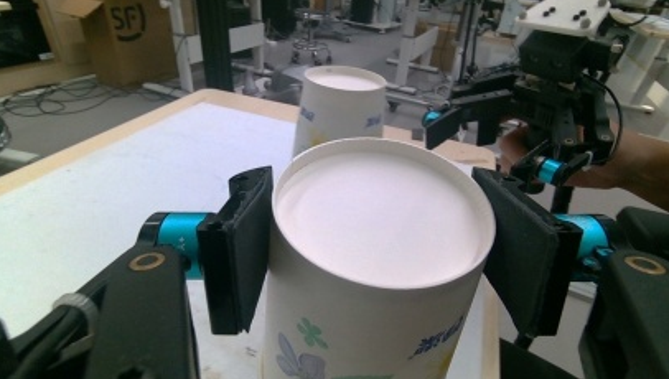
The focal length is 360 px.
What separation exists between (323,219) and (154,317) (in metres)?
0.041

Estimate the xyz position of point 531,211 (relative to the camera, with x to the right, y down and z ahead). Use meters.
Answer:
(0.043, 0.005, 0.078)

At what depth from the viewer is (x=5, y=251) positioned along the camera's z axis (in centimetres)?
32.5

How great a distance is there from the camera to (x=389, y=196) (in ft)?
0.301

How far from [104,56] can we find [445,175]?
268.9cm

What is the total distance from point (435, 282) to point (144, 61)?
2.696 m

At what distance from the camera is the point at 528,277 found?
0.076 metres

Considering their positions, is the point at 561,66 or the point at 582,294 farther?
the point at 582,294

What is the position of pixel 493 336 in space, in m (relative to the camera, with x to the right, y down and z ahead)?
(0.130, 0.121, 0.289)

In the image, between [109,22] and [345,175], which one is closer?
[345,175]

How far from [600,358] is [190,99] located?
73.9cm

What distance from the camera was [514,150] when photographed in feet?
1.009

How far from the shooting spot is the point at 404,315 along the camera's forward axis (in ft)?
0.231

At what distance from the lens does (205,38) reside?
1.313 metres

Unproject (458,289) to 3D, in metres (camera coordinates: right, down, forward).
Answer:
(0.026, 0.020, 0.073)

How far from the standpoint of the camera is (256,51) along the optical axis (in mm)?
2708

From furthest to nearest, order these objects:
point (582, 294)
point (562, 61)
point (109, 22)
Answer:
point (109, 22) → point (582, 294) → point (562, 61)

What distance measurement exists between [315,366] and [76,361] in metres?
0.046

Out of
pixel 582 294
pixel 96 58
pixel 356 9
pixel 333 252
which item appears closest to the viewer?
pixel 333 252

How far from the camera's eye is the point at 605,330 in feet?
0.216

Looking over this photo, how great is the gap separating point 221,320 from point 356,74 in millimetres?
201

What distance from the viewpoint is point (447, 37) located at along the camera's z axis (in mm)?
3152

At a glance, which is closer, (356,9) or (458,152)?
(458,152)
